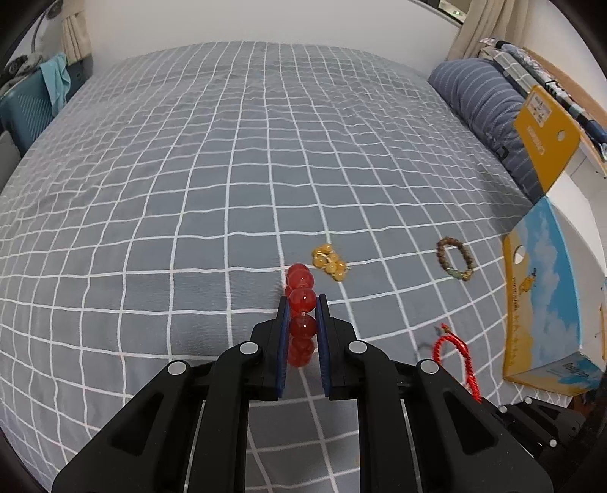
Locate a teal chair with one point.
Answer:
(27,110)

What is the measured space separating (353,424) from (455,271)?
19.2 cm

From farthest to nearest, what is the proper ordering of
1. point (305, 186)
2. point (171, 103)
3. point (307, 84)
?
point (307, 84) → point (171, 103) → point (305, 186)

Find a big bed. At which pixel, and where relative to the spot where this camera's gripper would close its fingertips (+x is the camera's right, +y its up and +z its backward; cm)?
(235, 159), offset (-8.5, 15.1, -14.8)

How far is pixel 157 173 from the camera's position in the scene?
0.824 ft

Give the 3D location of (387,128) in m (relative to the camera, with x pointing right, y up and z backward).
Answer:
(0.184, 0.258, -0.426)

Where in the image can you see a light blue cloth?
(57, 81)

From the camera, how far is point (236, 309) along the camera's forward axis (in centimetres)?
17.3

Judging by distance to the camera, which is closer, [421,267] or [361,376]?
[361,376]

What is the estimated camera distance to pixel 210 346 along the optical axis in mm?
152

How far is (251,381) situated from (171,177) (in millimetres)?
269

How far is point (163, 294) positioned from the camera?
0.543ft

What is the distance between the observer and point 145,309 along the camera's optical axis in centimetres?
15.5

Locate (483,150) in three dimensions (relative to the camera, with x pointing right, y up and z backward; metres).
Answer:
(0.567, 0.308, -0.516)

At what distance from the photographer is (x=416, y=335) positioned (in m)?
0.176

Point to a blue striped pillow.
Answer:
(482,99)

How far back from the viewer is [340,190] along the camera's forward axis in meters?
0.272

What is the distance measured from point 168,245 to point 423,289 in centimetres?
24.6

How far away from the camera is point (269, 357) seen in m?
0.071

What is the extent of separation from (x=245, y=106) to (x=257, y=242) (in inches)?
13.13

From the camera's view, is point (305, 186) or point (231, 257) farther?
point (305, 186)
